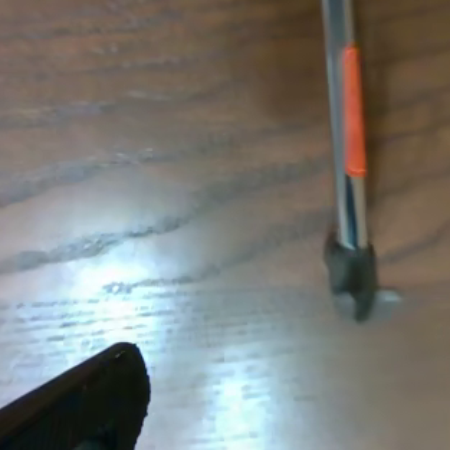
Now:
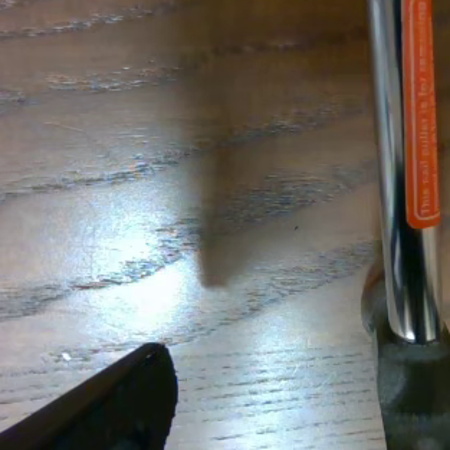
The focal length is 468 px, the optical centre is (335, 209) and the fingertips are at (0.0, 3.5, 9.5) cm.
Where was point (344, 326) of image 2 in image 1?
[310, 270]
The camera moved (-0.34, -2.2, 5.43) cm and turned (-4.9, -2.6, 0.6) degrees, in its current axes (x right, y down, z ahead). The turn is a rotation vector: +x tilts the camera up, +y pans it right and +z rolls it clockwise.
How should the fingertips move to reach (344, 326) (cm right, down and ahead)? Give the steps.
Match in image 1: (310, 270)
Lens distortion: small
Without the rotation = (310, 270) rotated by (4.9, 2.6, -0.6) degrees = (332, 230)
Disparity in y = 230 - 326 = -96 px
Pixels from centre = 230 - 209 = 21 px
Depth = (focal length * move down - pixels from centre * move ahead) / disparity = (468 * (-2.2) - 21 * 5.43) / (-96) = (-1029.6 - 114.03) / (-96) = -1143.63 / (-96) = 11.9 cm
Right of the camera = (x - centre x) * depth / focal length = (344 - 335) * 11.9 / 468 = 0.2 cm
Down from the camera = (y - centre y) * depth / focal length = (326 - 209) * 11.9 / 468 = 3.0 cm
Offset = (right, down, depth) - fingertips = (0.2, 3.0, 11.9) - (0.0, 3.5, 9.5) = (0.2, -0.5, 2.4) cm
Between the fingers? no
